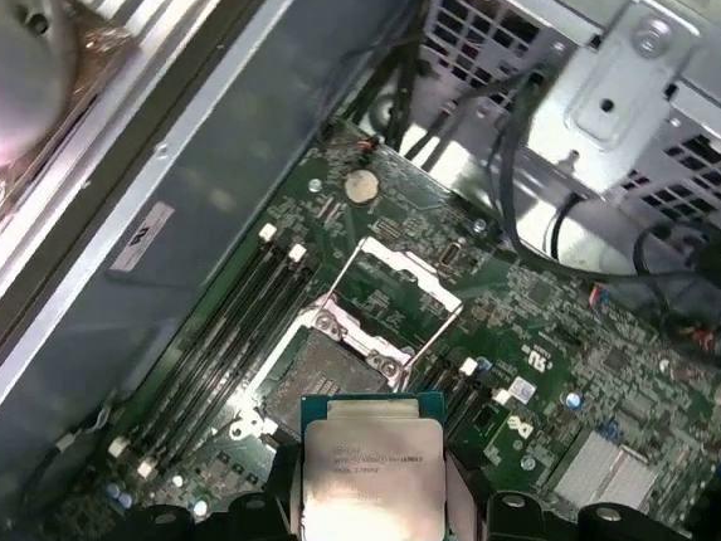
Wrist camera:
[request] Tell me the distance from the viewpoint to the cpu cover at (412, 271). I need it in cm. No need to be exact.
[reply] 30 centimetres or so.
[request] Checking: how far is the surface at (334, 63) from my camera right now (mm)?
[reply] The surface at (334, 63) sits about 258 millimetres away.
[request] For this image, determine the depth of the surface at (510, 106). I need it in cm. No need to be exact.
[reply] Estimated at 31 centimetres.
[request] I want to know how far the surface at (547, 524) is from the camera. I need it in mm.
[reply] Looks like 111 millimetres.
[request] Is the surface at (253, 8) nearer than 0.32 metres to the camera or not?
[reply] yep
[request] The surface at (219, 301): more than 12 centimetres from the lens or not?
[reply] yep
